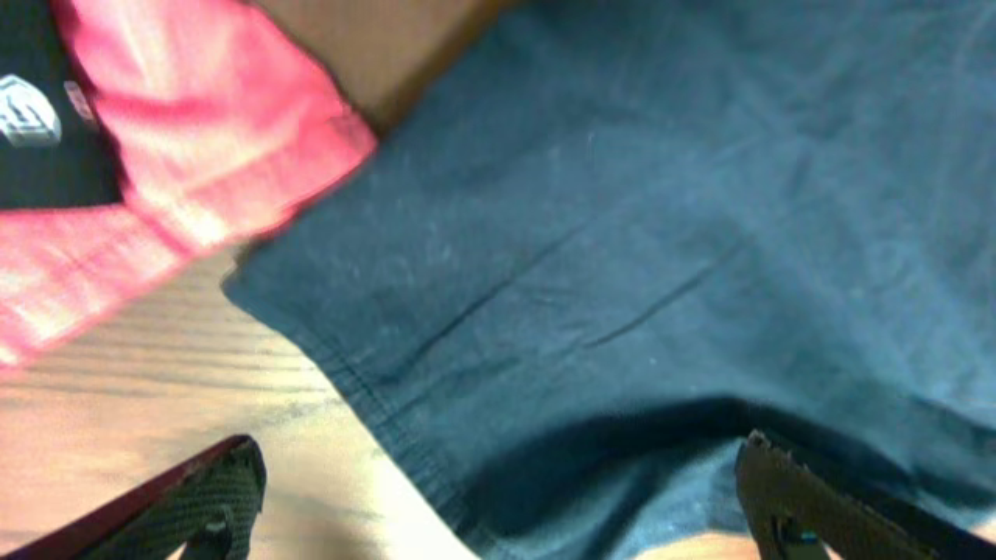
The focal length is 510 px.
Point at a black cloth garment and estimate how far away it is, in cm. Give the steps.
Position in the image: (56, 156)
Endpoints: (60, 38), (60, 207)
Size in the image = 207 - 38 = 169 px
Physical size ~ 5.4 cm
Distance = focal length * physical size / size in the image = 510 * 5.4 / 169 = 16.3 cm
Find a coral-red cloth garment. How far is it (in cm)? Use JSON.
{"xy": [237, 131], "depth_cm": 17.4}
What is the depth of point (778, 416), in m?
0.261
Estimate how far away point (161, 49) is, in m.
0.163
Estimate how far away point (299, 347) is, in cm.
21.1
